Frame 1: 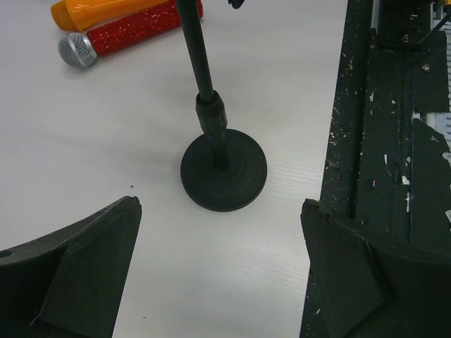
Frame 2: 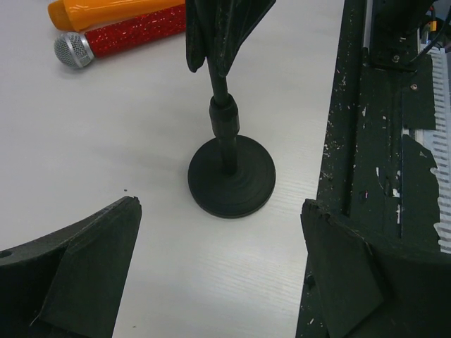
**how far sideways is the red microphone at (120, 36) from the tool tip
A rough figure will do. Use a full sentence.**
The left-right offset of the red microphone at (120, 36) with respect to the end effector is 155 mm to the left.

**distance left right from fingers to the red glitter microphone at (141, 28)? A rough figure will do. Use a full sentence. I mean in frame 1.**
I need to move sideways to line up with the red glitter microphone at (141, 28), and the move is 126 mm to the left.

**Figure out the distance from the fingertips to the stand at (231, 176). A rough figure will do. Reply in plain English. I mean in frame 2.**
Straight-line range from the fingertips to the stand at (231, 176): 192 mm.

